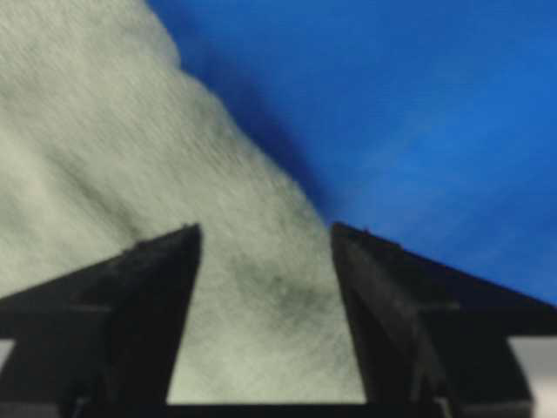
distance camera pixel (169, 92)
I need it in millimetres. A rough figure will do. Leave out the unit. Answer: 197
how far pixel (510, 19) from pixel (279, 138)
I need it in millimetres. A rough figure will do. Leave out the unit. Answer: 102
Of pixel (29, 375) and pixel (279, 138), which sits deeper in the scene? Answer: pixel (279, 138)
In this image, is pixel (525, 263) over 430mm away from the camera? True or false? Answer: false
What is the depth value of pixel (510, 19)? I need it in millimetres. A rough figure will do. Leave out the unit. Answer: 222
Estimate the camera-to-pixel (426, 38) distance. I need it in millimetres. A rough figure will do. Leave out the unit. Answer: 222
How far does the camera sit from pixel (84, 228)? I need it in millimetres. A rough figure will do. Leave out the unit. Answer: 209
